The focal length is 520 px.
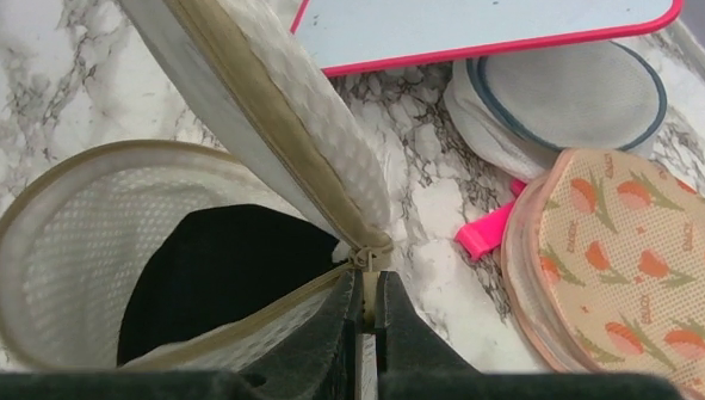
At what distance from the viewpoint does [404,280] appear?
14.31 inches

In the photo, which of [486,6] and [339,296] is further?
[486,6]

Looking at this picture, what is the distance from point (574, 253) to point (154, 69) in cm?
36.8

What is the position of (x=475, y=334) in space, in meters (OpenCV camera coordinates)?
(0.084, 0.092, 0.345)

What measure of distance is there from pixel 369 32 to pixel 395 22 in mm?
22

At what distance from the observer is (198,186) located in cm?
23.5

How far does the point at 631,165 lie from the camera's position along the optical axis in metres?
0.373

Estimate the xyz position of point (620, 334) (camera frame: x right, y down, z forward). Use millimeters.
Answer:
(183, 92, 334)

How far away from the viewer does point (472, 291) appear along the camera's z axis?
14.29 inches

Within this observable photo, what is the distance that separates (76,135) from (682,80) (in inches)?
22.81

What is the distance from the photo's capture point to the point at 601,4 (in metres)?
0.331

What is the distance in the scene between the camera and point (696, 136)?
480 millimetres

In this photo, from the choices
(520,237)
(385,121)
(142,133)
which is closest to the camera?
(520,237)

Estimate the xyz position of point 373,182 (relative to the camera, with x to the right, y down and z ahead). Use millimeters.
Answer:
(6, -5, 140)

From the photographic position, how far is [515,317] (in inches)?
13.97

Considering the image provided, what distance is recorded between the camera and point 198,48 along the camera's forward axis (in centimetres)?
10.9

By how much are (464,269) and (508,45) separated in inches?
6.24

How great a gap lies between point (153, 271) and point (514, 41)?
26.4 cm

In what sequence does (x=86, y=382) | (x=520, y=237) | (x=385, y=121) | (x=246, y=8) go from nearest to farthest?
1. (x=86, y=382)
2. (x=246, y=8)
3. (x=520, y=237)
4. (x=385, y=121)

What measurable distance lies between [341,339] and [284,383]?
0.072ft

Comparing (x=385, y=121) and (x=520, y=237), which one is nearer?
(x=520, y=237)

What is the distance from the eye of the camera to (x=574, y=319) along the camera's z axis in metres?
0.327

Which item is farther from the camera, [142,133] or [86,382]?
[142,133]
